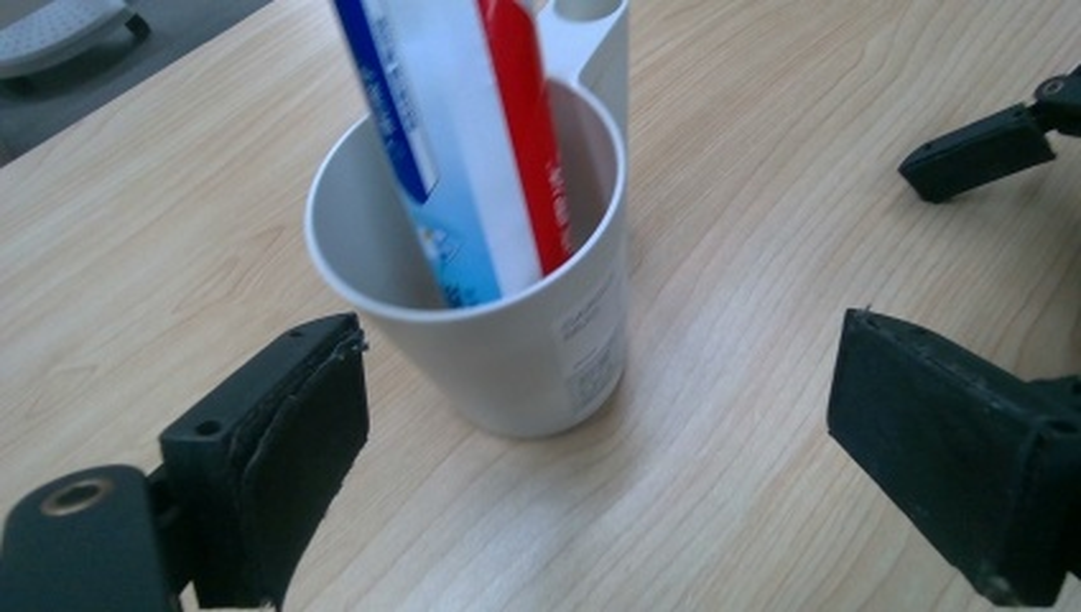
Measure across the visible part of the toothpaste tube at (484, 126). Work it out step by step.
True size: about 3.9 cm
Opposite edges: (389, 159), (546, 106)
Size in pixels = sqrt((546 - 389)^2 + (159 - 106)^2) = 166 px
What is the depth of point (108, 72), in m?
1.476
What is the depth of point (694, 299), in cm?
20.9
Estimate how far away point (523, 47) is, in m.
0.117
